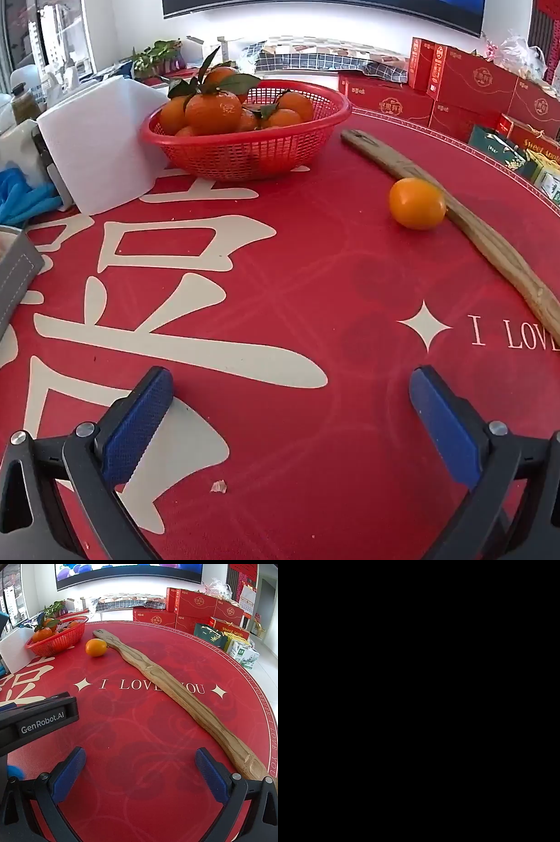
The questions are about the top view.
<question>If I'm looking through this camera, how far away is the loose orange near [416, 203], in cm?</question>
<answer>The depth is 14.6 cm.</answer>
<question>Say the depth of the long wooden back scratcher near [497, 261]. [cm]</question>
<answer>Depth: 14.0 cm.</answer>
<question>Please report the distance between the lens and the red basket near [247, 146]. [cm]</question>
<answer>Depth: 15.7 cm.</answer>
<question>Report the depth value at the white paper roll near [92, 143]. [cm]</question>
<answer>Maybe 15.0 cm.</answer>
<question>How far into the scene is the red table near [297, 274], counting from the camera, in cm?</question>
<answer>It's about 14.6 cm away.</answer>
